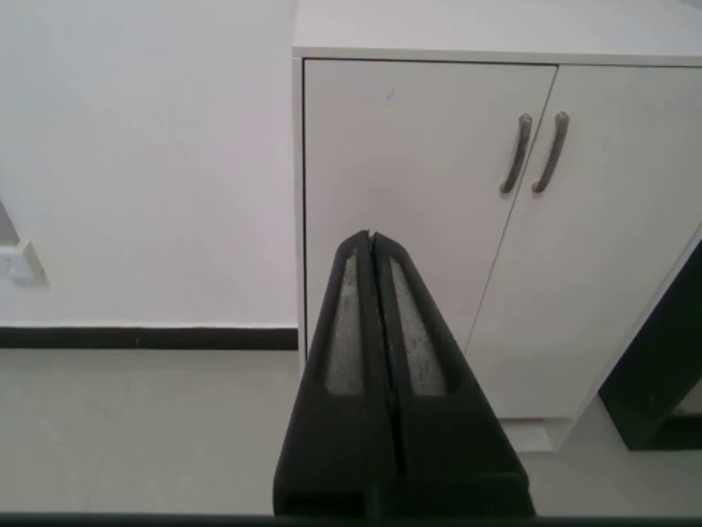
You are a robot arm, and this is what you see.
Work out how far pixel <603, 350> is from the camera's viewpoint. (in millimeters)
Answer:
It's 762 mm away.
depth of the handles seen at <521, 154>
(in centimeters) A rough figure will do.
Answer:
That's 51 cm.
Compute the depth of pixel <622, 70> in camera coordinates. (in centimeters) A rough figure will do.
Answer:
It's 47 cm away.
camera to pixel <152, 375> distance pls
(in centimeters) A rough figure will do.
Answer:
Close to 105 cm.
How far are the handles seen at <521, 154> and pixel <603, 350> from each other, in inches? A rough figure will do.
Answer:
Roughly 16 in.
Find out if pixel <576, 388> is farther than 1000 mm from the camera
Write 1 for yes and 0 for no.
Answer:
0
